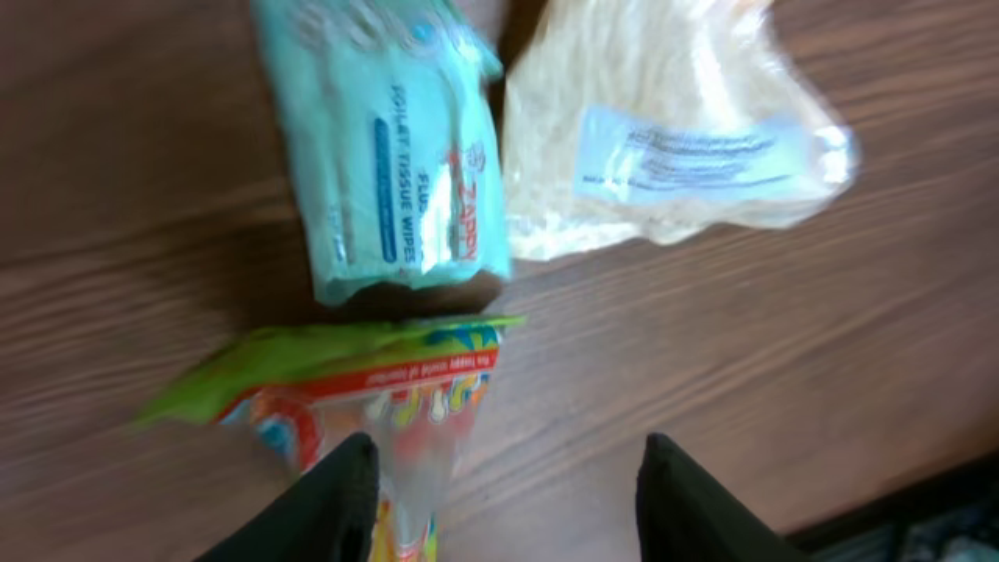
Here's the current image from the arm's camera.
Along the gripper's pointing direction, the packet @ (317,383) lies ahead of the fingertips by 66 millimeters.
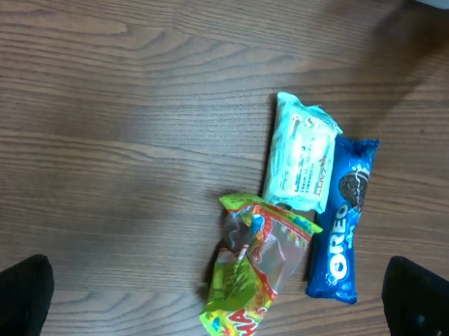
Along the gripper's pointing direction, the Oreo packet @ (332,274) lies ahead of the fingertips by 191 millimeters.
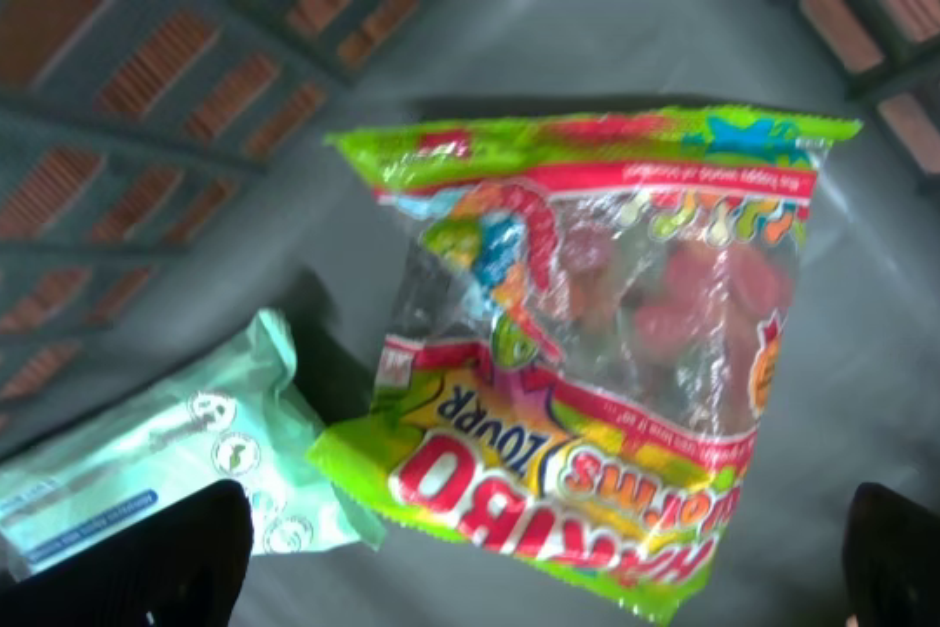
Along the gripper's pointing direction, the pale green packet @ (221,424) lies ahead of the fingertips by 65 millimeters.
